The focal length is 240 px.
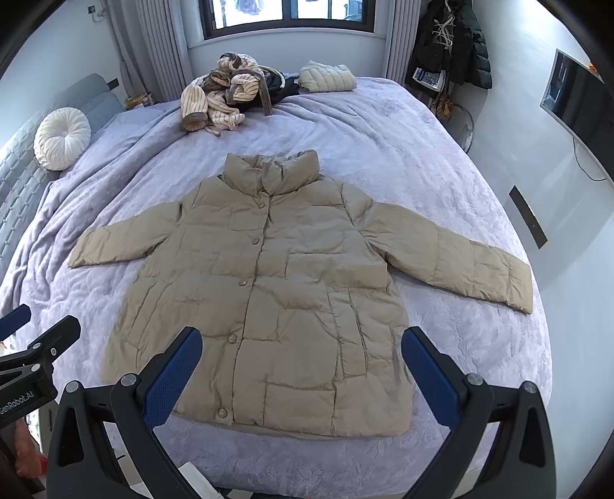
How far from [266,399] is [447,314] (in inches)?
13.34

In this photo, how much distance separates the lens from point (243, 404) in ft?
0.919

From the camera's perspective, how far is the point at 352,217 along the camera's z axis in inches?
18.50

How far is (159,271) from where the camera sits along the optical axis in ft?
1.387

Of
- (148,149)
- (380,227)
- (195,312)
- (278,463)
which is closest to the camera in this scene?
(278,463)

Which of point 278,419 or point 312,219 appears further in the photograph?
point 312,219

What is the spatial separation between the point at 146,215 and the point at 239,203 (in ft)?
0.880

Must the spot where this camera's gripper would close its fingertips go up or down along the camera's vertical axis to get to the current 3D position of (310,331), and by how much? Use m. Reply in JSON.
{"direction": "down", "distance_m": 0.066}

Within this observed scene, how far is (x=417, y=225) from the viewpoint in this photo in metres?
0.451

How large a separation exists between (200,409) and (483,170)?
6.967 feet

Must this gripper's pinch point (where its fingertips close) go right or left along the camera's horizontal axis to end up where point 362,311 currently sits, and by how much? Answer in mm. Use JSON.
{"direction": "right", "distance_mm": 100}

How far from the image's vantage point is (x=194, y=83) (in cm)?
79.1

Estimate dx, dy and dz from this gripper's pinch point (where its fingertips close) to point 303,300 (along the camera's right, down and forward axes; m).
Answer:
(0.006, 0.024, 0.245)

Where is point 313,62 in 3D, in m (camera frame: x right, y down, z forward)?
(0.078, -1.066, 0.938)

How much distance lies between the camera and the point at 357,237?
1.445 ft

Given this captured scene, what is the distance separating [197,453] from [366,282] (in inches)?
15.77

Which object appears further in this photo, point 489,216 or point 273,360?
point 489,216

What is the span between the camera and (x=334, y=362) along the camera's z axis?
0.314 m

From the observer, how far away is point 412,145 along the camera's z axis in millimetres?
674

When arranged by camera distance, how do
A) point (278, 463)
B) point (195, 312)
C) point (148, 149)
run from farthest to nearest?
1. point (148, 149)
2. point (195, 312)
3. point (278, 463)

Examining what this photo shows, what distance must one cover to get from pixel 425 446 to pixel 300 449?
196mm

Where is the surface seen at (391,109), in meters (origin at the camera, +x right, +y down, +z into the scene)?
(0.413, -0.677, 0.843)

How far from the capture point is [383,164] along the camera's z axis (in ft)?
2.041

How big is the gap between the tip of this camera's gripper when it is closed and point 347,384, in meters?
0.225

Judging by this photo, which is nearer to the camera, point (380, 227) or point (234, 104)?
point (380, 227)

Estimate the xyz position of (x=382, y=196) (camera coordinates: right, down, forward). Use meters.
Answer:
(0.202, -0.159, 0.538)

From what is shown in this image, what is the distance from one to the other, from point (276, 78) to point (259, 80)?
227mm
